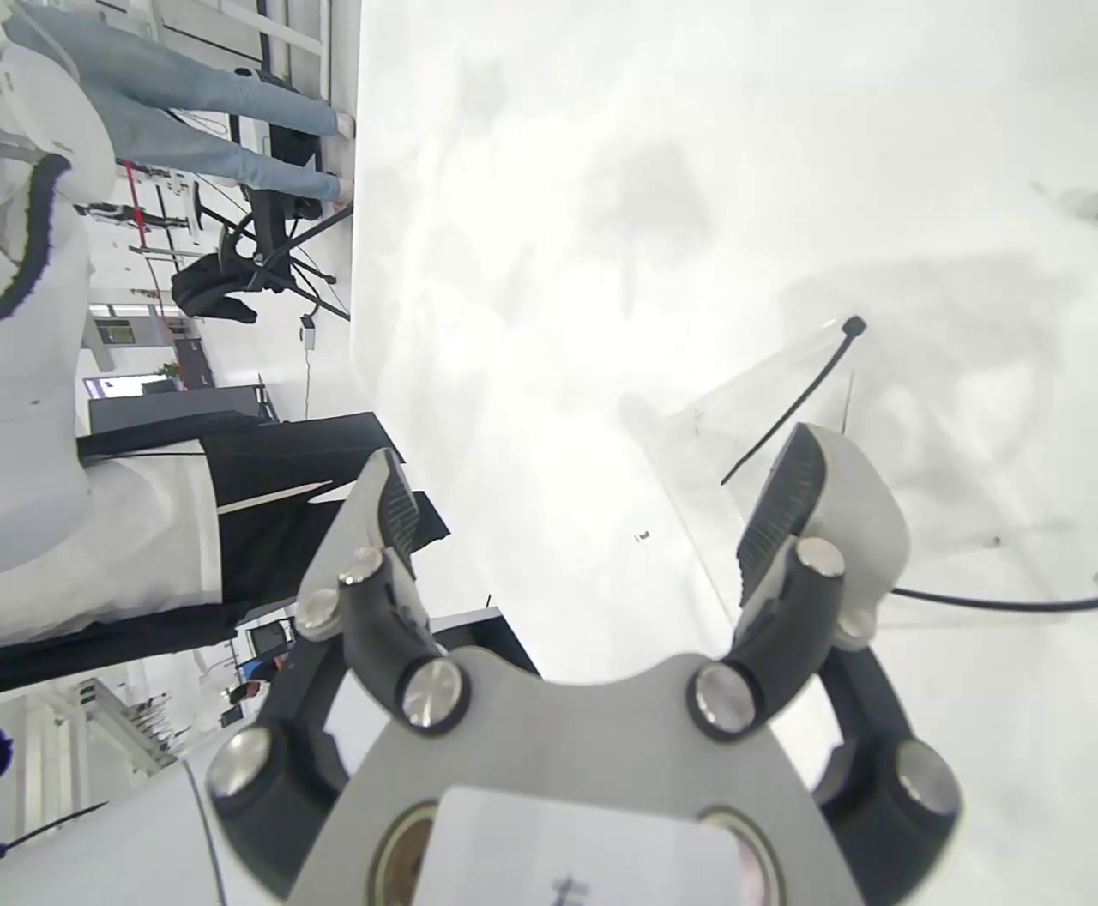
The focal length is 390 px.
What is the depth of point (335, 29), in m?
1.842
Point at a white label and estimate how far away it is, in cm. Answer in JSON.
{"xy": [497, 848], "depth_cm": 4.6}
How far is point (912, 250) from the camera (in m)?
0.130
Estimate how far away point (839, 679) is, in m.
0.075
